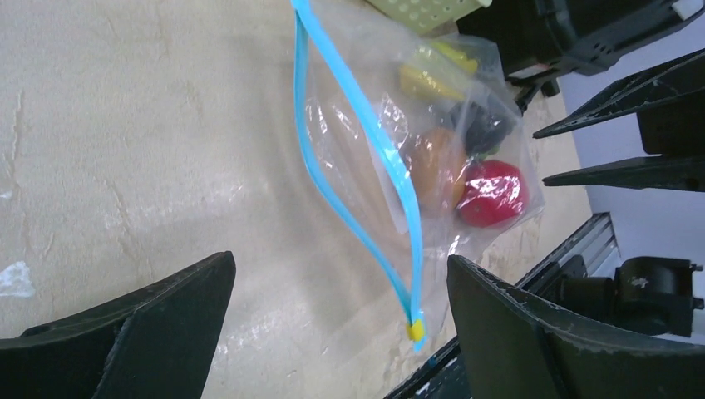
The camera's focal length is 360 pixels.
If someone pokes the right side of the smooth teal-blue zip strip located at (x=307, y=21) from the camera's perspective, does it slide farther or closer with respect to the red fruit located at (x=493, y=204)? farther
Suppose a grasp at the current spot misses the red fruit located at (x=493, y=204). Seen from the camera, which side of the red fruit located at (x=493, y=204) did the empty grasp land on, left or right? left
